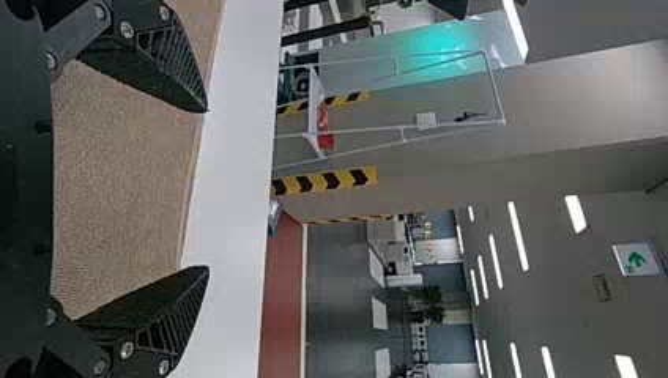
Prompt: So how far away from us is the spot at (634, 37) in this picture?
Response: 2.48 m.

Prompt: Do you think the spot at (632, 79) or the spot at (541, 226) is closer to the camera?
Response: The spot at (632, 79).

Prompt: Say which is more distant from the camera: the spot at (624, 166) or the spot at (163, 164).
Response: The spot at (624, 166).

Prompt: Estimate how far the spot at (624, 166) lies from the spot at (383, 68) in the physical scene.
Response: 1.70 m.

